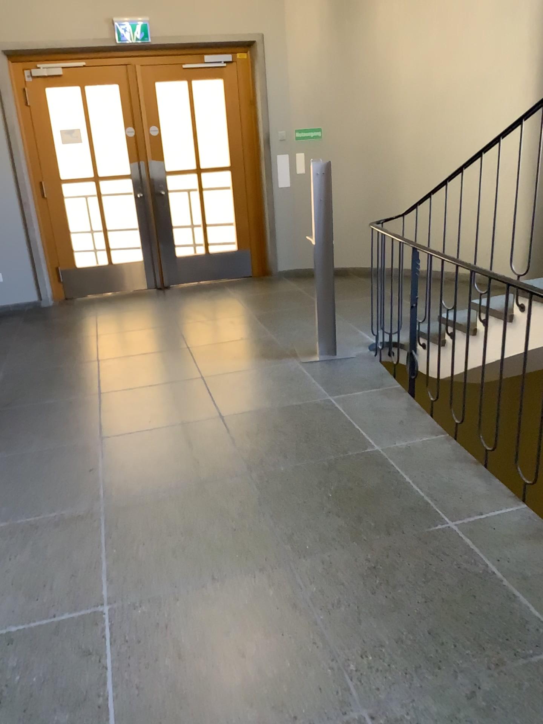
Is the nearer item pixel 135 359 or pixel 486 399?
pixel 486 399

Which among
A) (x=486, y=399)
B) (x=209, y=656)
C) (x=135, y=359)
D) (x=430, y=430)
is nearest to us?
(x=209, y=656)

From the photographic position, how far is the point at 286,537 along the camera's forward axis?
2.46 metres

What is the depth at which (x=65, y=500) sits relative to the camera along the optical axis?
110 inches

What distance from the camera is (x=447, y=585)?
2148 mm

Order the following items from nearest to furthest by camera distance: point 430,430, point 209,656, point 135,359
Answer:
1. point 209,656
2. point 430,430
3. point 135,359

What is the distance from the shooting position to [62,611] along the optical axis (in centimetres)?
215

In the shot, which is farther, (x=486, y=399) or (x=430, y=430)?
(x=430, y=430)

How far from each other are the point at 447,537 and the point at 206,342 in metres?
2.84

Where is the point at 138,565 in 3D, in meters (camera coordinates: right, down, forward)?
(-0.51, 0.82, 2.34)

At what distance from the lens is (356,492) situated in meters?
2.73

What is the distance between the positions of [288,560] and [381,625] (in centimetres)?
46

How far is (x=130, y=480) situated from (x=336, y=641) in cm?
137

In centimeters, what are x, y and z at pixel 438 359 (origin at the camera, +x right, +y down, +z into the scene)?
(93, 3, 334)

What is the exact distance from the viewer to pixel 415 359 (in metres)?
3.57

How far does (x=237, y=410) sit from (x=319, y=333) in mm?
1004

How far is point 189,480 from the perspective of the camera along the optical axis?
2.91 meters

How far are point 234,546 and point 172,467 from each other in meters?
0.74

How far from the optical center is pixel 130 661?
191cm

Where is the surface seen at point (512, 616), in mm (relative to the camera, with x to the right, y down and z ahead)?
(801, 870, 2008)

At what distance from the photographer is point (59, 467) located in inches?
122

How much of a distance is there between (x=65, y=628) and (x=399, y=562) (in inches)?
47.6
